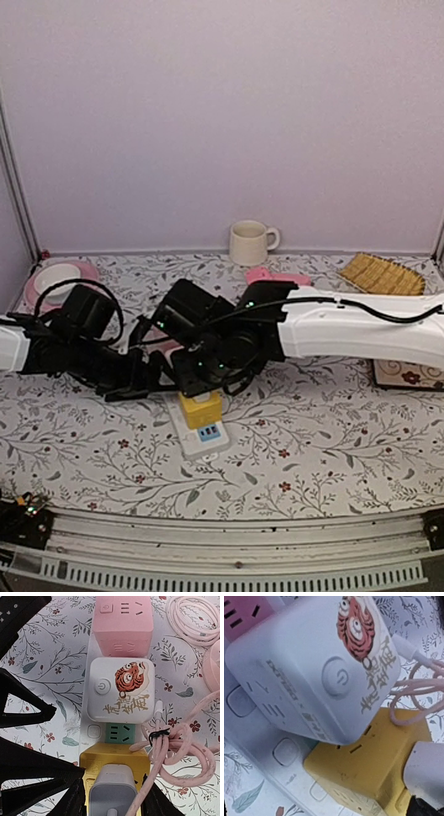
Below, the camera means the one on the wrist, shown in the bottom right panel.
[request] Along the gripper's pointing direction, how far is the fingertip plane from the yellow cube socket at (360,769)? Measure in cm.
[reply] 2.5 cm
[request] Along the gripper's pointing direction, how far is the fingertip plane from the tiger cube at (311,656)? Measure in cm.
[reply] 0.8 cm
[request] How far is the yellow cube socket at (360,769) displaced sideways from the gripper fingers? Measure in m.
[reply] right by 0.023 m
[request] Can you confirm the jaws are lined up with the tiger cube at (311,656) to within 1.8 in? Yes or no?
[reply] no
